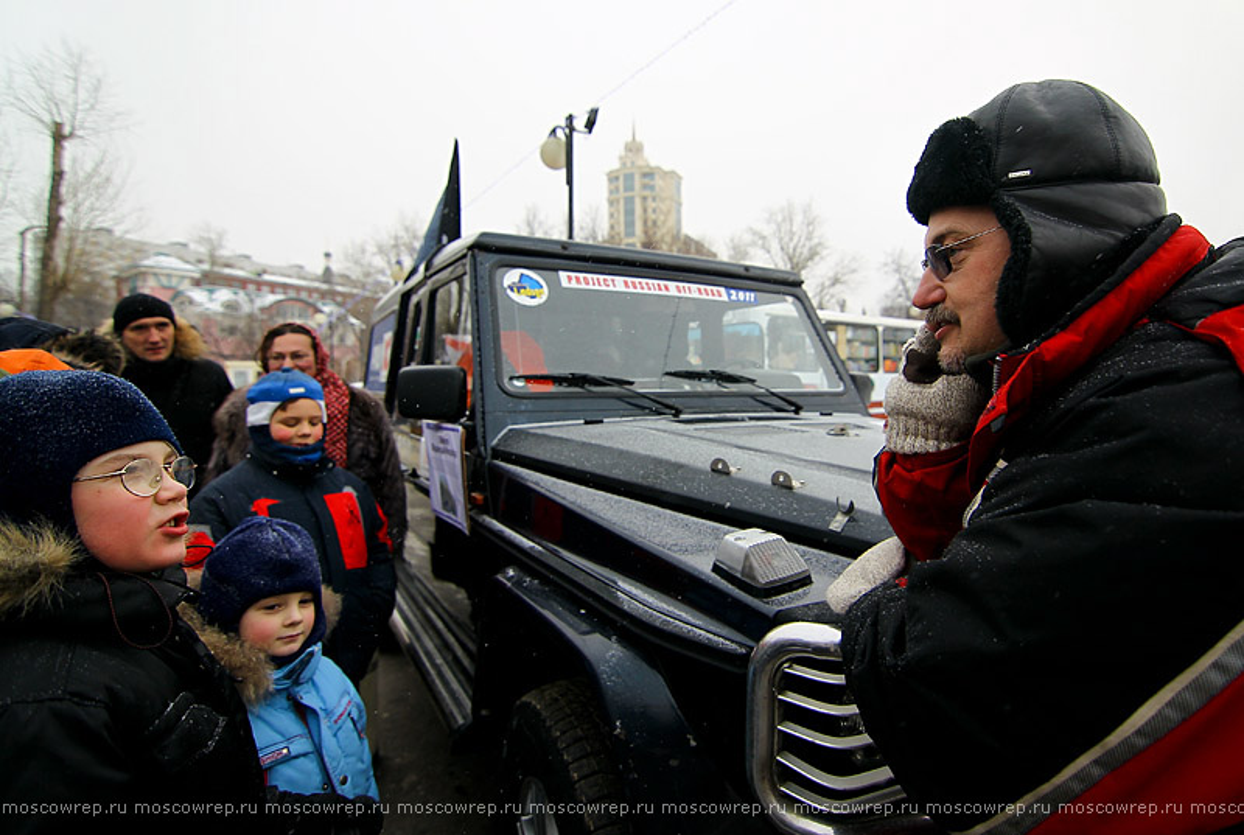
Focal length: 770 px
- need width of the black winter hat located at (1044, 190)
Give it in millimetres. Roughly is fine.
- Close to 267 millimetres.
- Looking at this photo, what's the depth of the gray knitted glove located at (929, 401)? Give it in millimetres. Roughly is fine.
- Roughly 1056 millimetres from the viewpoint.
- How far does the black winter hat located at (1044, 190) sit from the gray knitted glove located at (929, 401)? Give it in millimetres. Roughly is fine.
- About 301 millimetres, straight-line.
